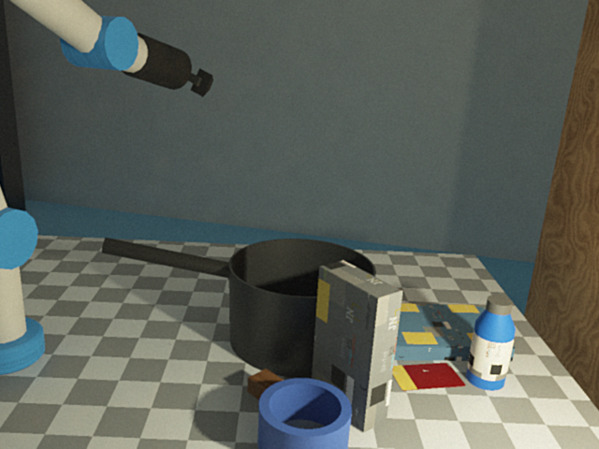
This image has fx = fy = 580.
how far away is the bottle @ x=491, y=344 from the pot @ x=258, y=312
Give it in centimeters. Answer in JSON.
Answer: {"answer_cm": 28.8}
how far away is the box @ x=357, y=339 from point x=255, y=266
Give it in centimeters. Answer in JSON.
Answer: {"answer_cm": 27.7}
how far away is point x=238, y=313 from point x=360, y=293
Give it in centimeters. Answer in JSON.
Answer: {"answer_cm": 20.7}
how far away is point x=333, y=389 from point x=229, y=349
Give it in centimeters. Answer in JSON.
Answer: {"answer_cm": 20.3}
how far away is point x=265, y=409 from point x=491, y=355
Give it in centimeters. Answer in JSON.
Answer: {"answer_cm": 29.9}
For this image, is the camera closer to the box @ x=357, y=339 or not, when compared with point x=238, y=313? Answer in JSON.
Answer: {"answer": true}
